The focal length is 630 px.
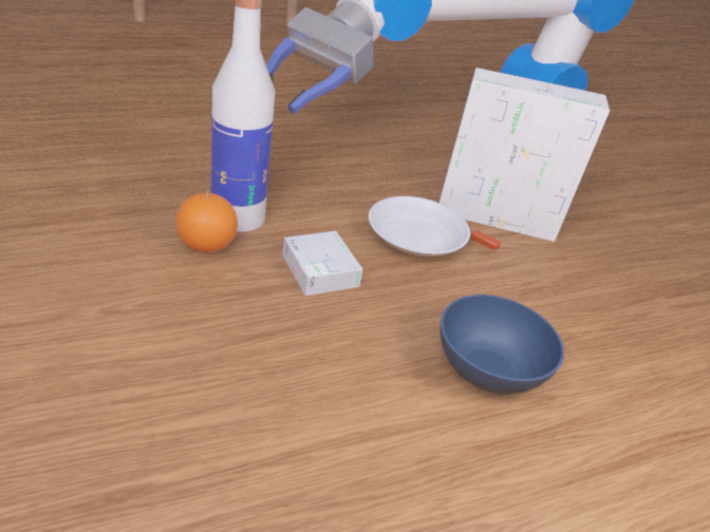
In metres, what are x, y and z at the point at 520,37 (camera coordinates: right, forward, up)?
(0.466, 1.806, 0.647)

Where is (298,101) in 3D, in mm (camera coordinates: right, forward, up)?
(-77, 849, 222)

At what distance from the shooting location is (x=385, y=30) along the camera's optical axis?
36.90 inches

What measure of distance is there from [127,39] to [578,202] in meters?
0.997

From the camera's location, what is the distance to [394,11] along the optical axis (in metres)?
0.927

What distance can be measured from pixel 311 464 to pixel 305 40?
23.79 inches

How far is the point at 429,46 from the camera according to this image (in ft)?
5.308

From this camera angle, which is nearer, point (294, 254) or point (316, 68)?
point (294, 254)

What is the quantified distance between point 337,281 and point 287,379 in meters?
0.161

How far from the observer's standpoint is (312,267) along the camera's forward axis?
0.758 metres

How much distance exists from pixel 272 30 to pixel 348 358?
1.120m

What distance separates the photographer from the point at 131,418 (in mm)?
578

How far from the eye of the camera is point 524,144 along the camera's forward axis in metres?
0.872

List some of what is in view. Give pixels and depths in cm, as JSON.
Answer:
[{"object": "bottle", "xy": [243, 121], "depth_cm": 74.9}, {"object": "box", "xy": [521, 152], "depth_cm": 87.9}, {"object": "bowl", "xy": [418, 226], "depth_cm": 91.6}, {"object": "plug", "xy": [484, 239], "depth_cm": 90.2}]

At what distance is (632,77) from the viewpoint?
5.413ft

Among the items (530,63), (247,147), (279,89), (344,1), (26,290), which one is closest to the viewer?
(26,290)

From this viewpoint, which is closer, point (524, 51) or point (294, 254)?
point (294, 254)

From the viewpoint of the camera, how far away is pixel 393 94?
1.322 metres
